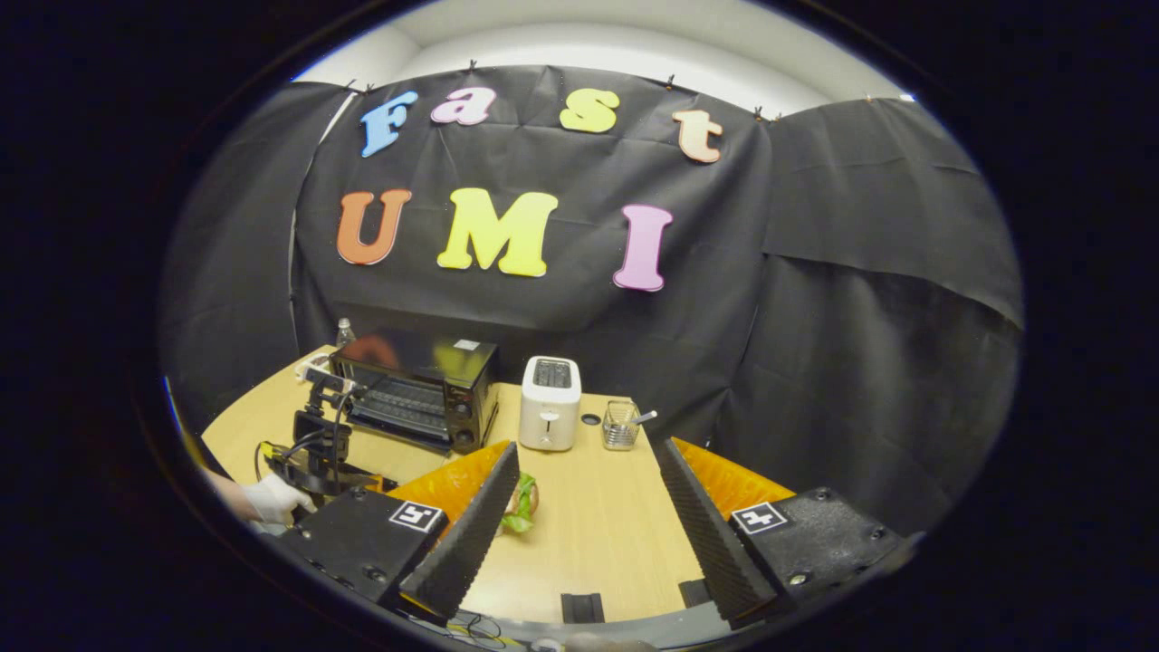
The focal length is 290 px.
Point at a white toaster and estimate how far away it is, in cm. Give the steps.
Pixel: (549, 410)
Edges: (521, 401), (577, 406)
Span in the image = √((577 - 521)² + (406 - 401)²) = 56 px
True span ≈ 11.3 cm
Depth = focal length · true span / span in the image = 290 · 11.3 / 56 = 58.5 cm
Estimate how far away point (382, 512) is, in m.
0.056
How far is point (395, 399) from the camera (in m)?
0.560
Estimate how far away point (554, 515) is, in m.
0.401
